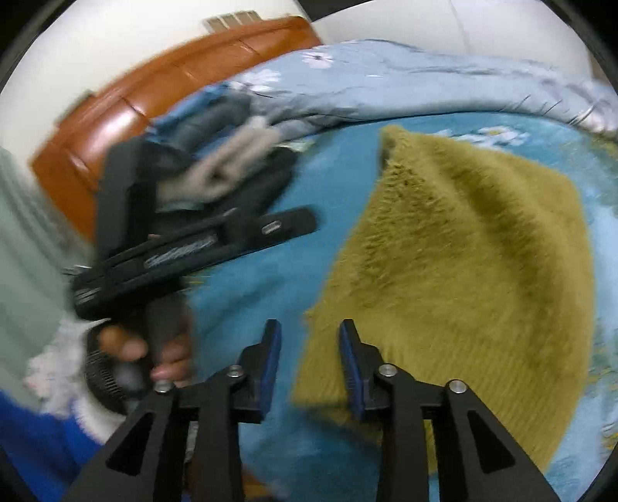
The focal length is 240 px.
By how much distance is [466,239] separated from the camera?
13.3 centimetres

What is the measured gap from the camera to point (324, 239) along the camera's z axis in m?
0.26

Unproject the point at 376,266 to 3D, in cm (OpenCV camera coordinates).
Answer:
(4.2, 0.1, 14.4)

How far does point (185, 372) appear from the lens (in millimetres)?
116

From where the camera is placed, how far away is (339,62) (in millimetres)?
702

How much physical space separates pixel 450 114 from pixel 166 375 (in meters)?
0.61

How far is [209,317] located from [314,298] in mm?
143

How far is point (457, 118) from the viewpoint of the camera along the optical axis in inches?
13.53

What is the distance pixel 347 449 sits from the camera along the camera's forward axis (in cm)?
12.3

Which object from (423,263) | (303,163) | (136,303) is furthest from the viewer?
(303,163)

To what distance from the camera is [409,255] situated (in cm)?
14.1

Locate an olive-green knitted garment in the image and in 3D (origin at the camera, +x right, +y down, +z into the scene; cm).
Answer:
[456,263], at (9.8, -0.1, 13.5)

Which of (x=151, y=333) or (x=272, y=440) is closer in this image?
(x=151, y=333)

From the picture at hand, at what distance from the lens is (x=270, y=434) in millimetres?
151

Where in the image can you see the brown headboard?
(155, 85)

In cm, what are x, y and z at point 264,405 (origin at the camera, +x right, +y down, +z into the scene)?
(-1.5, 4.9, 7.1)

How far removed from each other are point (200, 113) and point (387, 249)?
326mm

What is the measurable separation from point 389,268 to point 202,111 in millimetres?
338

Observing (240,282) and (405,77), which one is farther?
(405,77)
